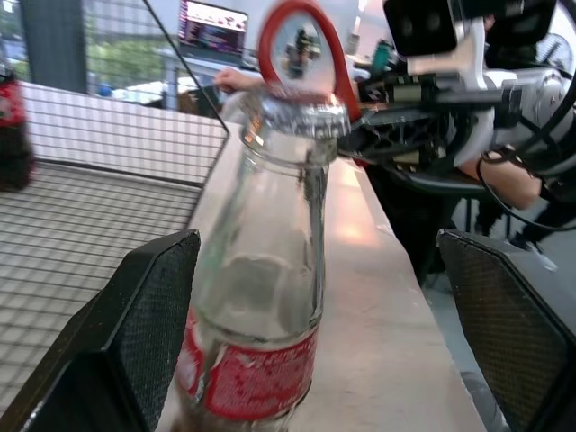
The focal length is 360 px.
Along the viewing direction, how far away is the metal cap at x=297, y=112? Round it.

10 cm

Point x=463, y=148 — depth? Round it.

22 cm

Is point x=7, y=305 set back farther from the camera than point x=497, y=310?

yes

